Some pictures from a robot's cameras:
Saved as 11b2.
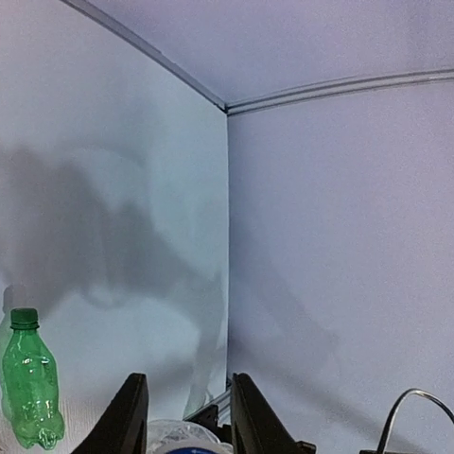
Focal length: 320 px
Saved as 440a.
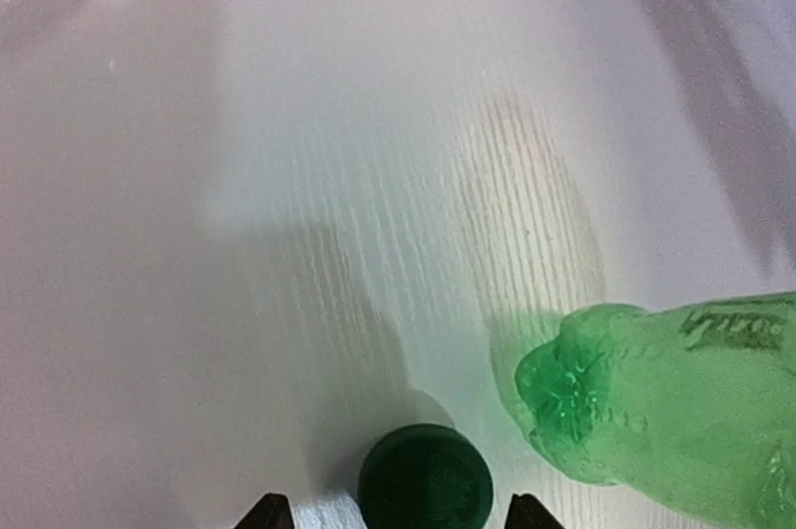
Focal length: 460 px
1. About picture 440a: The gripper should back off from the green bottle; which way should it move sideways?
Left
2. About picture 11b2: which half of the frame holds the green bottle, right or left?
Left
